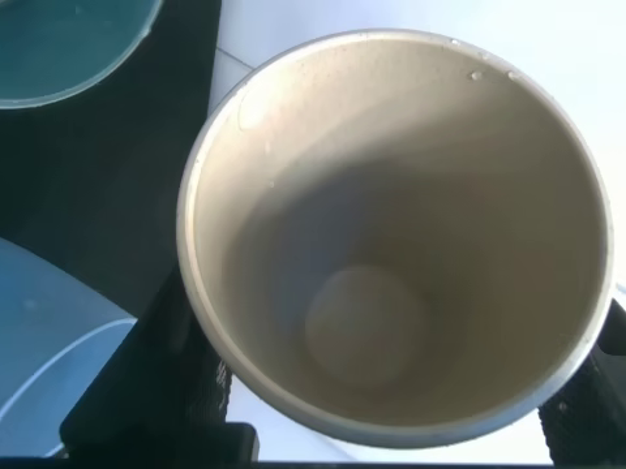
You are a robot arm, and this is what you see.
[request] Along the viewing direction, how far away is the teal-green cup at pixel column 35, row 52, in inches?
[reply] 4.2 in
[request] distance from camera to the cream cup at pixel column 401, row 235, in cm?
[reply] 13.2 cm
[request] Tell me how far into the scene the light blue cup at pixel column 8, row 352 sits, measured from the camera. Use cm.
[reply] 15.9 cm
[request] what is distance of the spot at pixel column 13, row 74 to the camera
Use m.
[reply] 0.098 m
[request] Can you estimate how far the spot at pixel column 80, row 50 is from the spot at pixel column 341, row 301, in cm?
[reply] 10.1 cm
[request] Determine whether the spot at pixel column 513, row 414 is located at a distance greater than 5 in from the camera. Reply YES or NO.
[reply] NO
